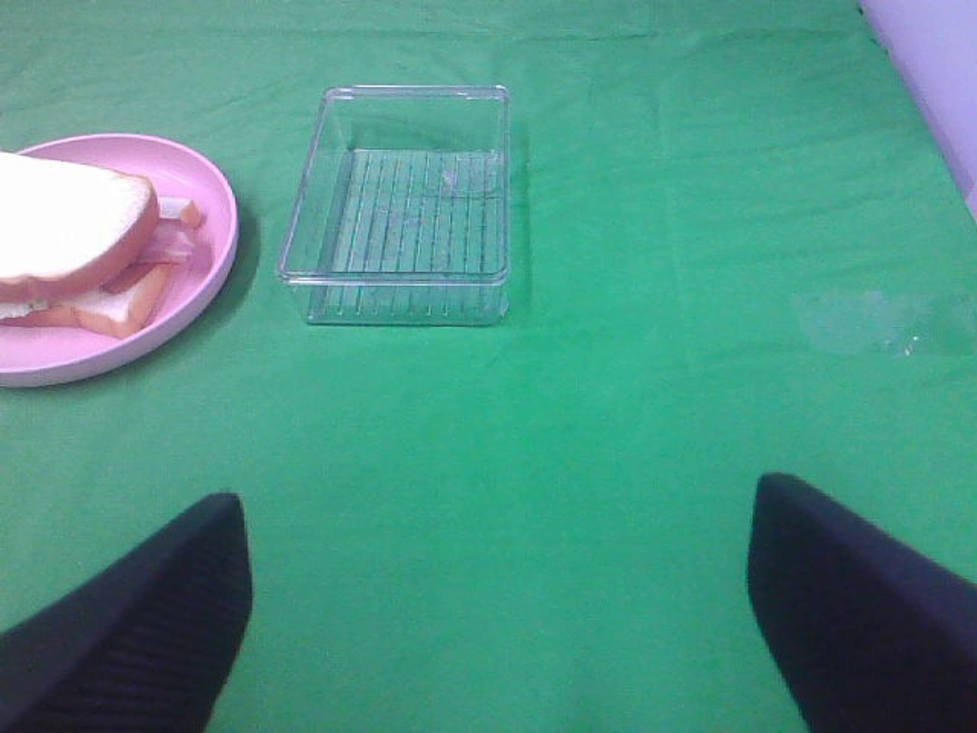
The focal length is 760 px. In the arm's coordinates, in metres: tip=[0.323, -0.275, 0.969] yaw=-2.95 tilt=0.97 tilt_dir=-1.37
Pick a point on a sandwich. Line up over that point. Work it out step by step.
Sandwich: at (93, 245)
Spot straight below the gripper: below the image
Gap right in the image: about -0.217 m
Gap up in the image: about 0.250 m
Image right, in the arm's axes = (cos(yaw), sin(yaw)) = (cos(-2.95), sin(-2.95)) = (-0.982, -0.190)
Image up, in the arm's axes = (-sin(yaw), cos(yaw)) = (0.190, -0.982)
Move = gap right * image right + gap up * image up = -0.217 * (-0.982, -0.190) + 0.250 * (0.190, -0.982) = (0.261, -0.204) m
Target = tip + move = (0.323, -0.275) + (0.261, -0.204) = (0.584, -0.479) m
Length of the move = sqrt(0.261^2 + (-0.204)^2) = 0.331 m
Lined up to begin with (within 0.02 m)? 0.331 >= 0.02, so no
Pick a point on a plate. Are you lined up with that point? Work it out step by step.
Plate: at (38, 358)
Spot straight below the gripper: below the image
Gap right in the image: about -0.253 m
Gap up in the image: about 0.203 m
Image right, in the arm's axes = (cos(yaw), sin(yaw)) = (cos(-2.95), sin(-2.95)) = (-0.982, -0.190)
Image up, in the arm's axes = (-sin(yaw), cos(yaw)) = (0.190, -0.982)
Move = gap right * image right + gap up * image up = -0.253 * (-0.982, -0.190) + 0.203 * (0.190, -0.982) = (0.287, -0.151) m
Target = tip + move = (0.323, -0.275) + (0.287, -0.151) = (0.610, -0.426) m
Length of the move = sqrt(0.287^2 + (-0.151)^2) = 0.324 m
Lined up (within 0.02 m)? 0.324 >= 0.02, so no
